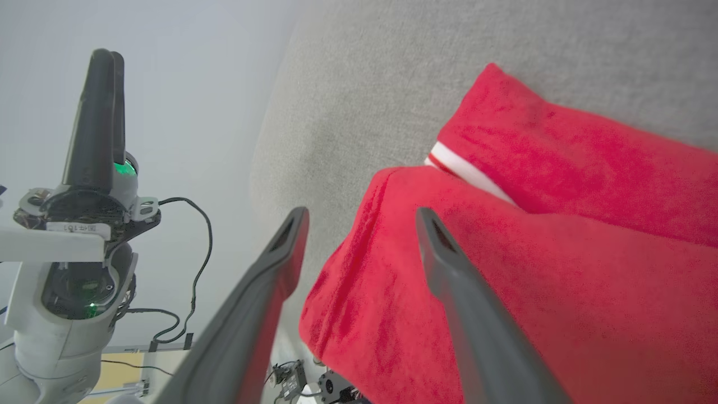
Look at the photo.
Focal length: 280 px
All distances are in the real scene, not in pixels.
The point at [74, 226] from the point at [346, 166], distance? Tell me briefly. Roughly 198 mm.
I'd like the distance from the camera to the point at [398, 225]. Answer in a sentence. That's 140 mm.
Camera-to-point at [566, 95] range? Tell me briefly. Roughly 126 mm from the viewpoint.
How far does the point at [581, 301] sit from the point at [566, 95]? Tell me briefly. Best guess: 93 mm.
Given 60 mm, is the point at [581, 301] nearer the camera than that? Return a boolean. False
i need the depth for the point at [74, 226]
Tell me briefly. Looks like 157 mm.
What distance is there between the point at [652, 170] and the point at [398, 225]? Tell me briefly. Best guess: 99 mm.
